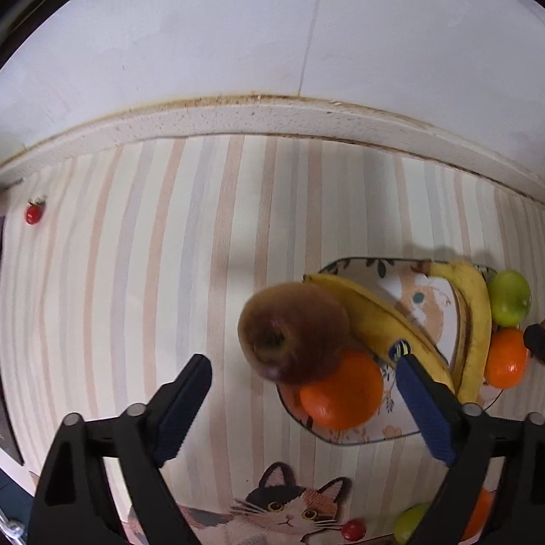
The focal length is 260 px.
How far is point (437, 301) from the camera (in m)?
0.229
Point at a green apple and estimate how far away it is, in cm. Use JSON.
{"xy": [508, 298], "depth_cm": 18.5}
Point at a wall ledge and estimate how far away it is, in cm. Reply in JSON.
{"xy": [301, 113], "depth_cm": 20.7}
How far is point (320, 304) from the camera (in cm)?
13.5
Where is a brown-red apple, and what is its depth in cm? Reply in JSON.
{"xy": [294, 331], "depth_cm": 12.5}
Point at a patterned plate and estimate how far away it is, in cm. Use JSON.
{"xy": [401, 432], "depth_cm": 19.1}
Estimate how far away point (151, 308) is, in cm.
20.2
